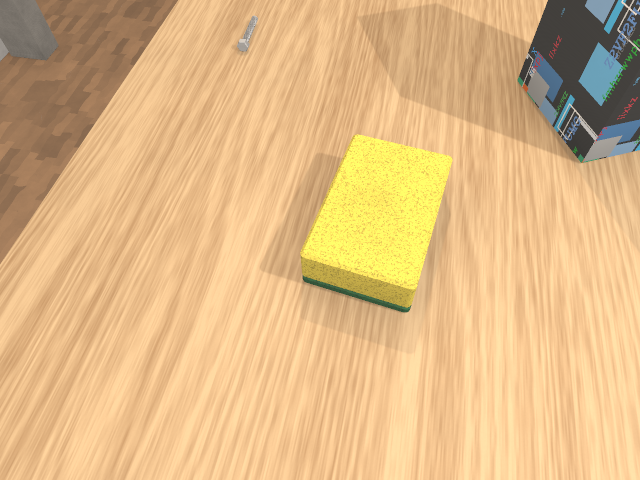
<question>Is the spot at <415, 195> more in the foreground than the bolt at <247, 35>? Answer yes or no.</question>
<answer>yes</answer>
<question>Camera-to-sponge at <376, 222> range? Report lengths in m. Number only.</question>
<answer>0.280</answer>
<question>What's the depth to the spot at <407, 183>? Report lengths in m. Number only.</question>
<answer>0.296</answer>
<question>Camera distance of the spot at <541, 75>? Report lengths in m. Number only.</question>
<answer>0.365</answer>
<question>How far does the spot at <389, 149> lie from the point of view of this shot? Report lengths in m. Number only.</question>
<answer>0.313</answer>
